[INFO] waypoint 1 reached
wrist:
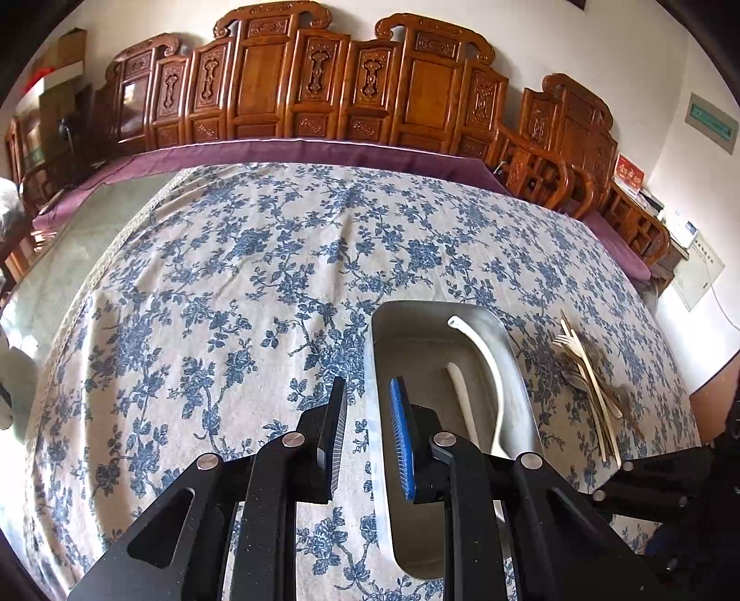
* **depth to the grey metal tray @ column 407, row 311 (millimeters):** 242
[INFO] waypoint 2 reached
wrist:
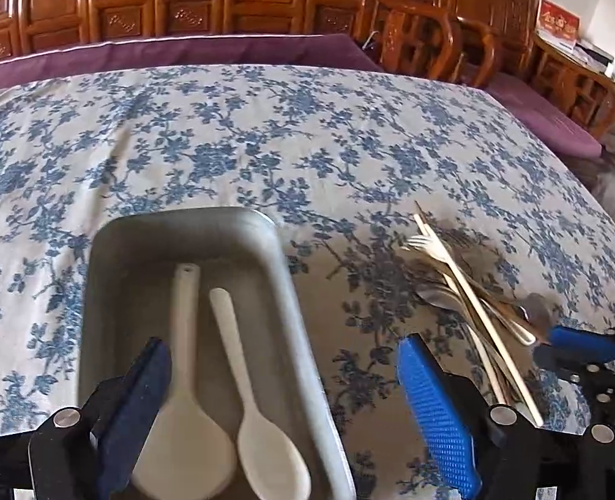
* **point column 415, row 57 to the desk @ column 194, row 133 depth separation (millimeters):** 429
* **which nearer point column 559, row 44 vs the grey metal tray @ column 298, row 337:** grey metal tray @ column 298, row 337
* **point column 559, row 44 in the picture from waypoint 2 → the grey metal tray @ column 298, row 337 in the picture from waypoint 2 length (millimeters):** 1870
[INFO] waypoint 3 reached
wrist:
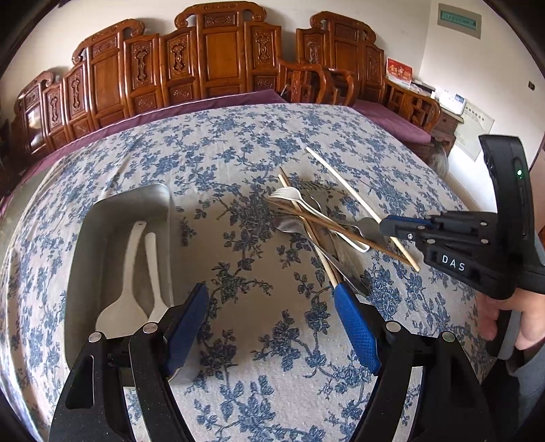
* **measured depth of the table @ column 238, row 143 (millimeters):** 379
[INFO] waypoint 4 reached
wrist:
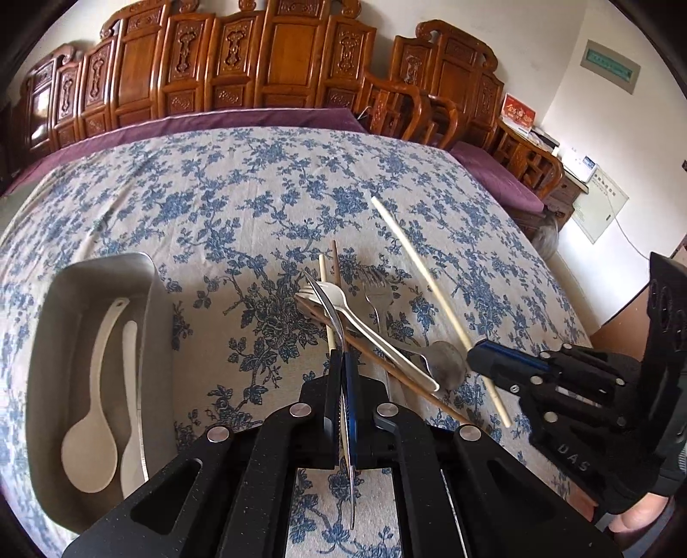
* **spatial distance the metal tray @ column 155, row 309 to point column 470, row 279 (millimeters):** 323
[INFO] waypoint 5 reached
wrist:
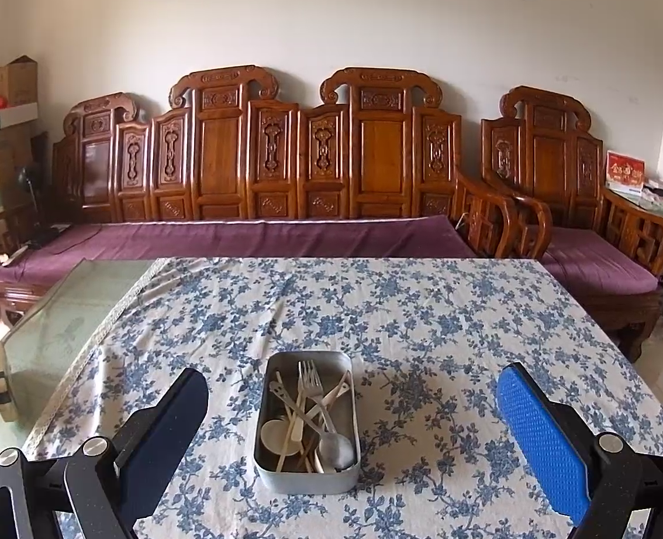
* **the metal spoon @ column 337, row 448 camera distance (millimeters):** 408
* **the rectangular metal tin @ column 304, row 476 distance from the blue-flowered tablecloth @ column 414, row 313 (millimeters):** 427
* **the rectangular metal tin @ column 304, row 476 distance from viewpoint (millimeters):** 341
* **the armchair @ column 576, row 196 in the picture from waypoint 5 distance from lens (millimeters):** 1422
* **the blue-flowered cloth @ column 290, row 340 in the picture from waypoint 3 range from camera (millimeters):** 169
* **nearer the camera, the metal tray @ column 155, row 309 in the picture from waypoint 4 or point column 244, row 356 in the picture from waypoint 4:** metal tray @ column 155, row 309 in the picture from waypoint 4
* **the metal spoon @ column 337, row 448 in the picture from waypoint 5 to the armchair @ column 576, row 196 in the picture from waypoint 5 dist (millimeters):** 1656
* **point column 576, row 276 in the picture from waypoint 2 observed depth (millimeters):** 347
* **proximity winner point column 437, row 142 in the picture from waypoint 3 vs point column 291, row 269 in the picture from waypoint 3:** point column 291, row 269 in the picture from waypoint 3
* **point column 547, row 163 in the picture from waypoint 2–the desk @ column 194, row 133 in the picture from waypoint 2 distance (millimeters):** 548
